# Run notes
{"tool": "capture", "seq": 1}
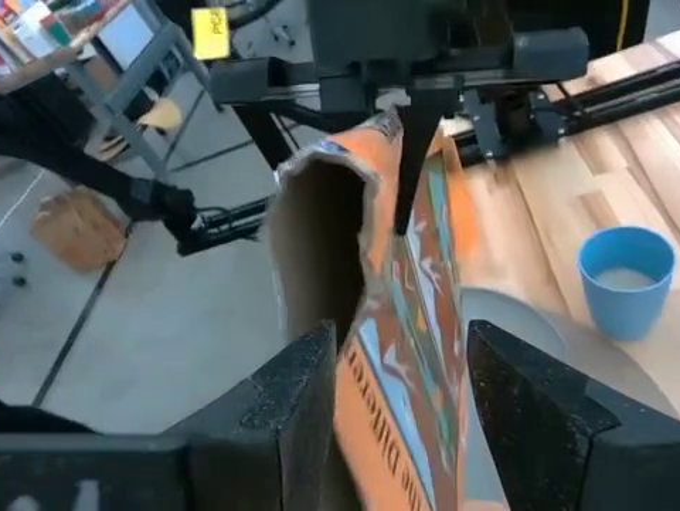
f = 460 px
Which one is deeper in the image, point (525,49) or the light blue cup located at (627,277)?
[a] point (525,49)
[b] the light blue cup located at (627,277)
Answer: [b]
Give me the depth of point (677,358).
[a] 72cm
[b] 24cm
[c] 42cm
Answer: [c]
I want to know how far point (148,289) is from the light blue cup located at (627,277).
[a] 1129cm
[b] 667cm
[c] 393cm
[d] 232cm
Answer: [d]
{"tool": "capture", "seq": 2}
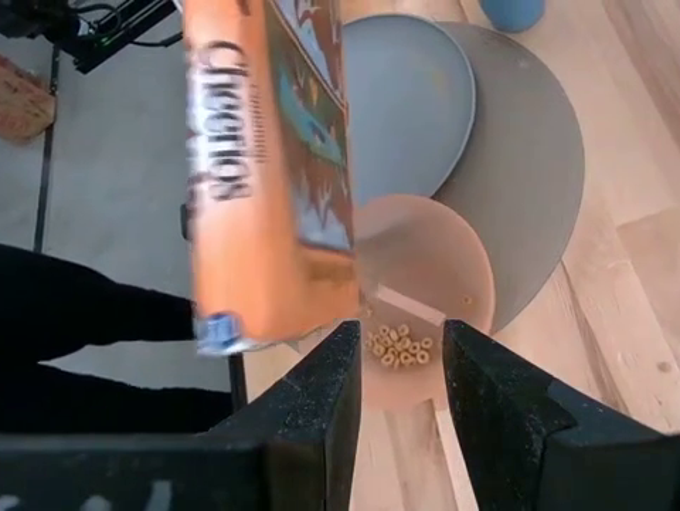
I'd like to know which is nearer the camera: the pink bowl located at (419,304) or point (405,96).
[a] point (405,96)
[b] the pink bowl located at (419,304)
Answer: [b]
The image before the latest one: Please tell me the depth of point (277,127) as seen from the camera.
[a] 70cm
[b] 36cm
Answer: [a]
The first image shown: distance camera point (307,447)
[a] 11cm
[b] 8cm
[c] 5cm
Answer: [b]
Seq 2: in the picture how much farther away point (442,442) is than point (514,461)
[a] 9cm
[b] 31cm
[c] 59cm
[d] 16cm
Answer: [b]
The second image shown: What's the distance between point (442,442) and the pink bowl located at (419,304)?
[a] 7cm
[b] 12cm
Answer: [b]
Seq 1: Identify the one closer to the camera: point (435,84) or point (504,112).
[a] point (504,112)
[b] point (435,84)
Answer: [b]
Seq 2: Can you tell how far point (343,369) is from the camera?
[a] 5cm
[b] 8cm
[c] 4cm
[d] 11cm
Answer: [b]
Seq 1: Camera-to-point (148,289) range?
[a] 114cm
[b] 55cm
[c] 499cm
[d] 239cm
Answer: [d]
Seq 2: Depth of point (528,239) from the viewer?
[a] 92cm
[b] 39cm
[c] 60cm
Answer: [b]
